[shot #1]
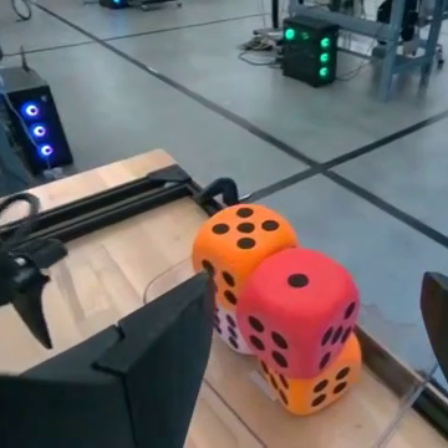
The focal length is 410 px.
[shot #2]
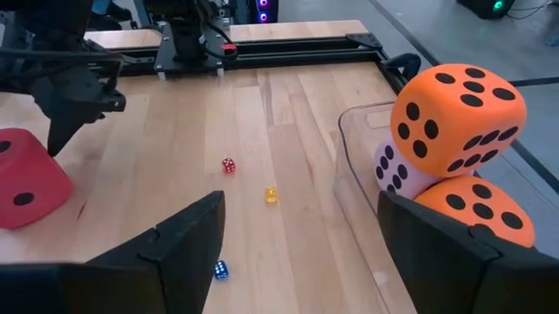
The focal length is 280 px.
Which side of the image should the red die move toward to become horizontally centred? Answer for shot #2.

right

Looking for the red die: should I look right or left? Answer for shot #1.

right

